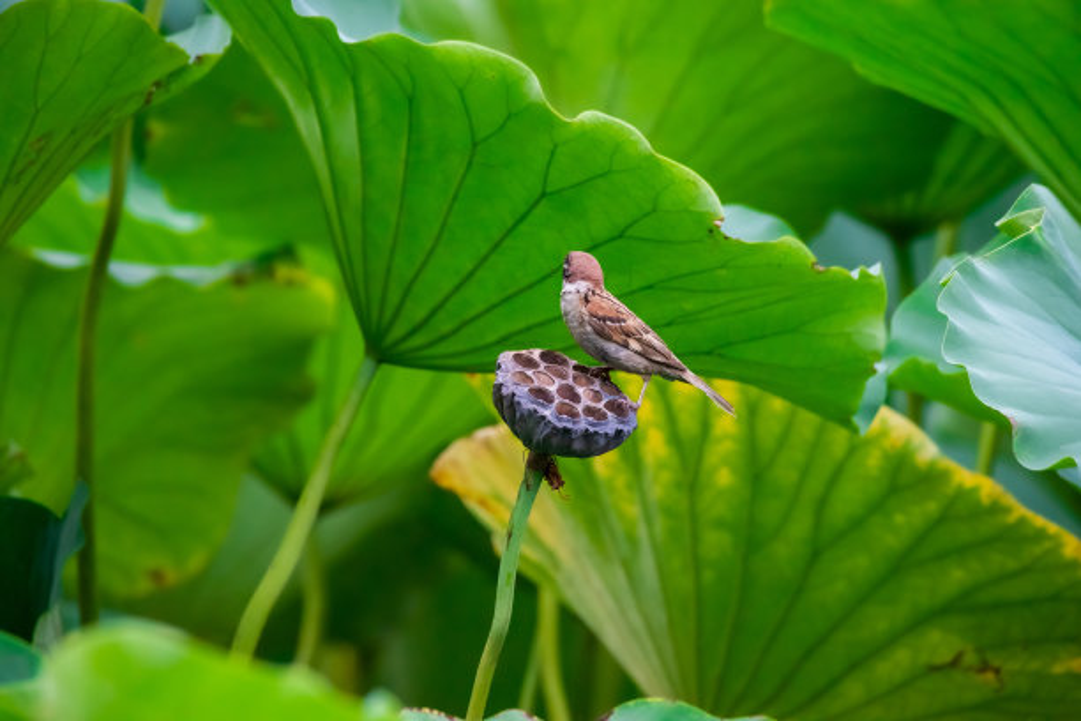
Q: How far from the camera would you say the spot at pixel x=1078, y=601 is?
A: It's 1.42 meters away.
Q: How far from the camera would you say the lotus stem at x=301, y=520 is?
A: It's 1.29 meters away.
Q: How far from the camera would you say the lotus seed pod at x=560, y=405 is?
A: It's 1.04 meters away.
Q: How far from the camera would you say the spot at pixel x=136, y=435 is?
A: It's 1.85 meters away.
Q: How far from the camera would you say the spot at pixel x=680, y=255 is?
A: It's 1.26 meters away.
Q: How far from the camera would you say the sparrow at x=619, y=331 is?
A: It's 1.13 meters away.
